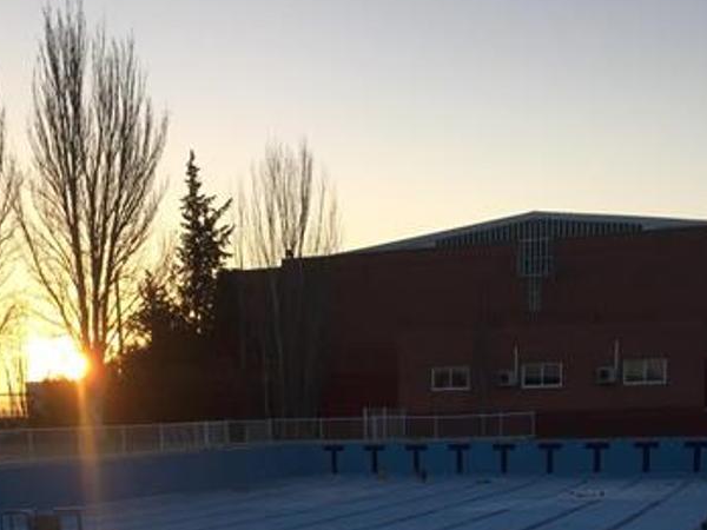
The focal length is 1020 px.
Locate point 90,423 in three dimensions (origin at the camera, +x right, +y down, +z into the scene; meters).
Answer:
(-8.14, 4.90, 31.15)

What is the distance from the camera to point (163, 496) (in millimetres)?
28029

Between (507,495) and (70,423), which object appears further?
(70,423)

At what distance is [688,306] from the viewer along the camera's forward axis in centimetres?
4322

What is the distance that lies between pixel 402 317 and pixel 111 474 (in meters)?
23.3

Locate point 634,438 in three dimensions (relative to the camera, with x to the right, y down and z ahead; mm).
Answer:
(10106, 6256, 37068)

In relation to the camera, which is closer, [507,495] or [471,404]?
[507,495]

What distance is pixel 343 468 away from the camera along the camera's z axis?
120 ft

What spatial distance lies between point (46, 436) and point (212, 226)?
32.1 m

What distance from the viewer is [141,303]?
49.6 m

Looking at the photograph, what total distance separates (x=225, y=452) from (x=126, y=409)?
1351 cm

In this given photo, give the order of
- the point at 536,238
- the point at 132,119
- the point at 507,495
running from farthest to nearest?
the point at 536,238
the point at 132,119
the point at 507,495

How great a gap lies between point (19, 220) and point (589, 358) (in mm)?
22698

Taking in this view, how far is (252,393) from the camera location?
4529 cm

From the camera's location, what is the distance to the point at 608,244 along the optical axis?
4492cm

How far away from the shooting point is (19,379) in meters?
61.0

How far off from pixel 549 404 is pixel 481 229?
10.3m

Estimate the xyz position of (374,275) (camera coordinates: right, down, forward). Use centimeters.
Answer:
(99, 48, 4909)

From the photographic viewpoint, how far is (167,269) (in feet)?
178

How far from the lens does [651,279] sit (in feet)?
145

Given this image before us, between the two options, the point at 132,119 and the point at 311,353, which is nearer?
the point at 132,119

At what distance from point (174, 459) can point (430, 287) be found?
68.3 feet

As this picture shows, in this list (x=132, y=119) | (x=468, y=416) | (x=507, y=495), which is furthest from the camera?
(x=468, y=416)
